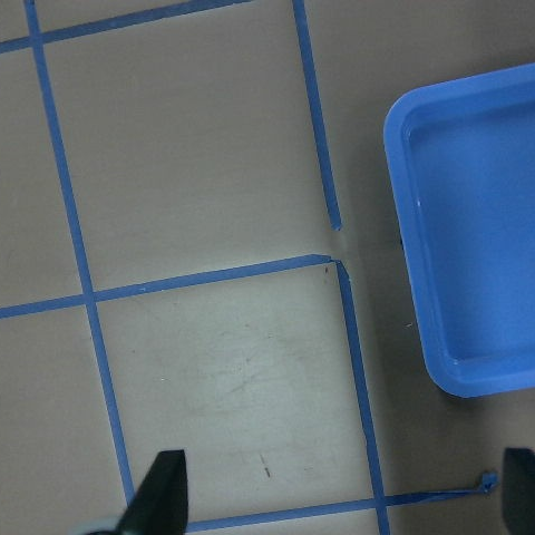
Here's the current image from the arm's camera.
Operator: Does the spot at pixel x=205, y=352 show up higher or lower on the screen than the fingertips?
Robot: In the picture, the spot at pixel x=205, y=352 appears higher than the fingertips.
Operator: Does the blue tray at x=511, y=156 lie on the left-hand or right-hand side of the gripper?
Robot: Going by the photo, right.
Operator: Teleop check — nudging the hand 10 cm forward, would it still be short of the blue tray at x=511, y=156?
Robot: Yes.
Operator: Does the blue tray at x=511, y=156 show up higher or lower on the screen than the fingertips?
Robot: The blue tray at x=511, y=156 is higher in the 2D image.
